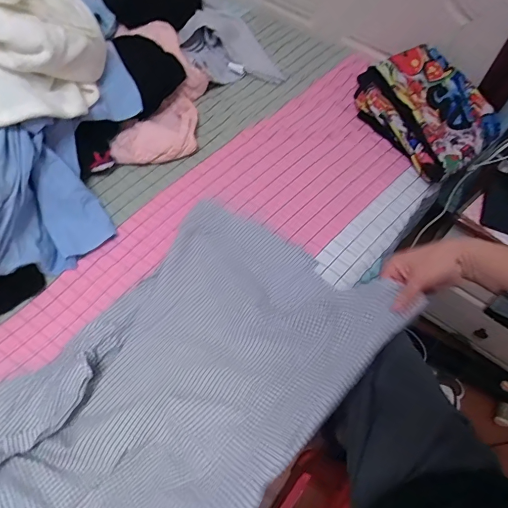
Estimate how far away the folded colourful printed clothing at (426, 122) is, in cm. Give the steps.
Edges: (369, 66), (470, 161)
True span ≈ 32.3 cm
Span in pixels = √((470 − 369)² + (161 − 66)²) = 139 px
Focal length ≈ 390 px
Depth = focal length × true span ÷ span in pixels = 390 × 32.3 ÷ 139 = 90.6 cm
